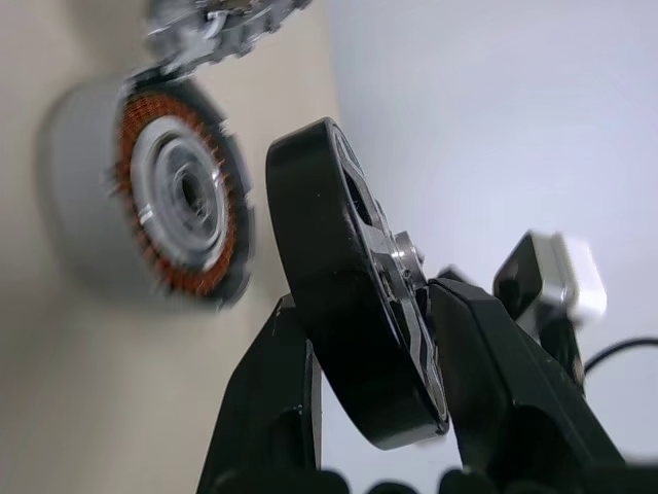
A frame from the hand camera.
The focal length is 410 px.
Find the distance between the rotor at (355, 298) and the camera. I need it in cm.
about 7.0 cm
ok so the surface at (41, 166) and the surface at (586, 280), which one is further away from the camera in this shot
the surface at (586, 280)
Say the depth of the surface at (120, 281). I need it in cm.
about 13.5 cm
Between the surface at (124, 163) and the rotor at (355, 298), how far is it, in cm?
about 9.6 cm
